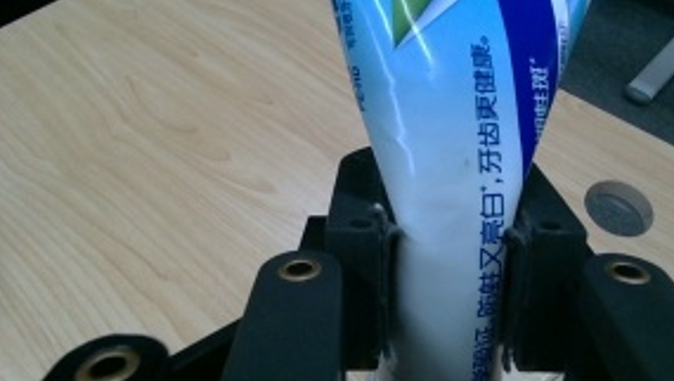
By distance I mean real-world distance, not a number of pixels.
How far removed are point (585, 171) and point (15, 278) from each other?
1.340 ft

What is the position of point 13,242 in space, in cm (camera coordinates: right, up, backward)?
(-22.2, -3.5, -38.1)

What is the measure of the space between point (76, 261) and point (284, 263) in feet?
1.106

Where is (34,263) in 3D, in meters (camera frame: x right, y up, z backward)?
(-0.201, -0.049, -0.369)

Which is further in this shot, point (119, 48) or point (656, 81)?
point (656, 81)

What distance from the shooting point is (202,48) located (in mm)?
487

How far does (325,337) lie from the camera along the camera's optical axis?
2.41 inches

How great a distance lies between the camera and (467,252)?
0.082 metres

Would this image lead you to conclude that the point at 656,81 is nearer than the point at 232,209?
No

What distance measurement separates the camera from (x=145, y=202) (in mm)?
391

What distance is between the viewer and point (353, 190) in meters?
0.090

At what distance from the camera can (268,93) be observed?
0.447 m

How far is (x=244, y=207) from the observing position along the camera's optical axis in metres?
0.382

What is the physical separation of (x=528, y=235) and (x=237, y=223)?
31.4 centimetres

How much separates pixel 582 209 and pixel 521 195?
315 mm

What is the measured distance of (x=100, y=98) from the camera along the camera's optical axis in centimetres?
45.8

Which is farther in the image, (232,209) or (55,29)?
(55,29)
